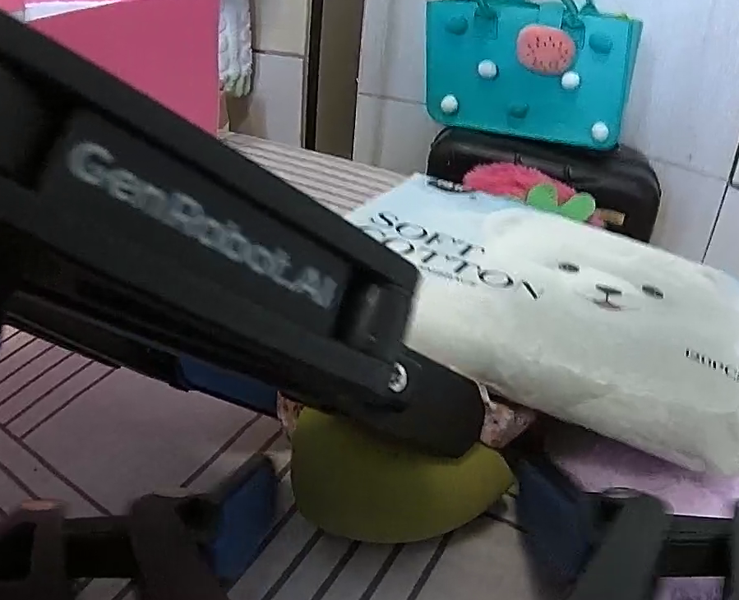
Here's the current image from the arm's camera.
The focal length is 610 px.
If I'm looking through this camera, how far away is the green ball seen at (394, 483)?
The camera sees the green ball seen at (394, 483) at a depth of 0.137 m.
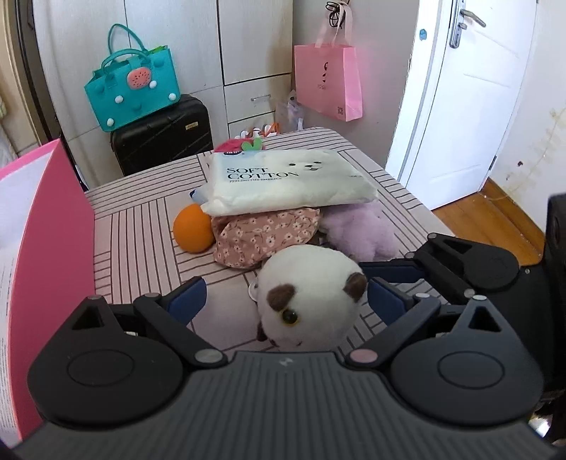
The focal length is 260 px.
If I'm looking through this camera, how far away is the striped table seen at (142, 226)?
The camera sees the striped table seen at (142, 226) at a depth of 0.257 m.
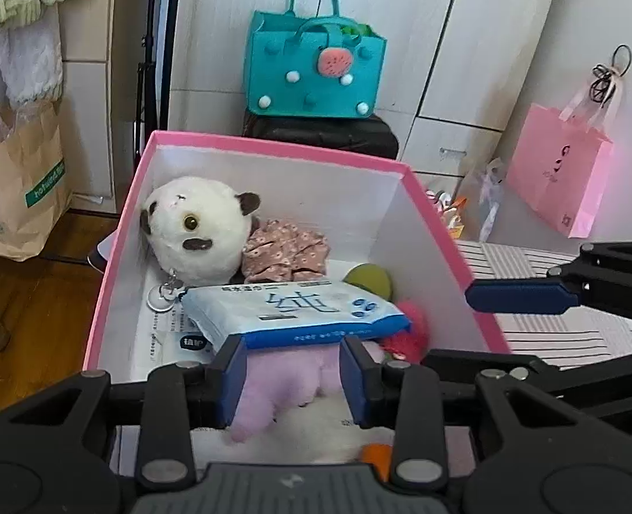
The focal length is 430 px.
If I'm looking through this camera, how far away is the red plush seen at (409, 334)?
The camera sees the red plush seen at (409, 334) at a depth of 0.279 m.
